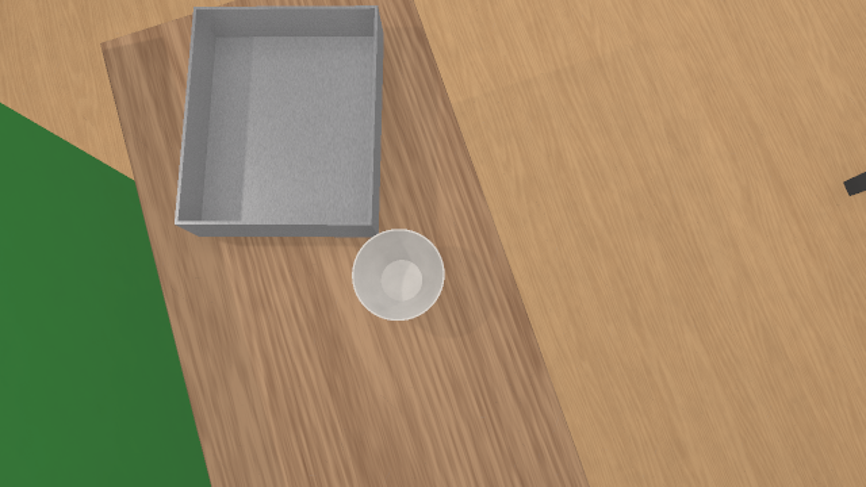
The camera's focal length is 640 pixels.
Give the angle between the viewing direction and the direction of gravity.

11°.

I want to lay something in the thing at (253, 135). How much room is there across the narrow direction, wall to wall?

28.0 centimetres.

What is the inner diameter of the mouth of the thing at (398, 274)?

13.1 centimetres.

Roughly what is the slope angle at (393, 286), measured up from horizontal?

0°.

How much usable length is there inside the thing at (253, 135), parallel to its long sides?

34.0 centimetres.

